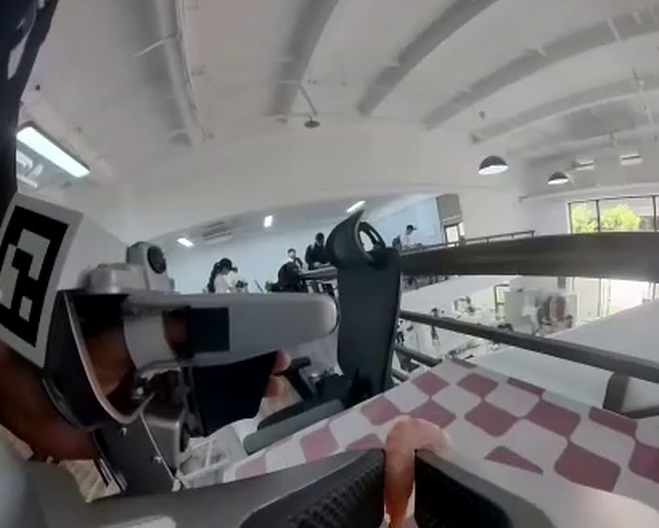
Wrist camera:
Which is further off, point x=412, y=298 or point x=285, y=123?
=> point x=412, y=298
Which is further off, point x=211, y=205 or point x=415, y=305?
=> point x=415, y=305
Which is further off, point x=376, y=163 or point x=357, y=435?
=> point x=376, y=163
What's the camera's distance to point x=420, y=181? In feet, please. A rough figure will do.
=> approx. 15 feet
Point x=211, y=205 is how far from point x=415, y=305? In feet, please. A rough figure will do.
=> approx. 14 feet
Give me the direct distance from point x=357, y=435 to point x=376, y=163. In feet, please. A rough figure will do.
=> approx. 16 feet
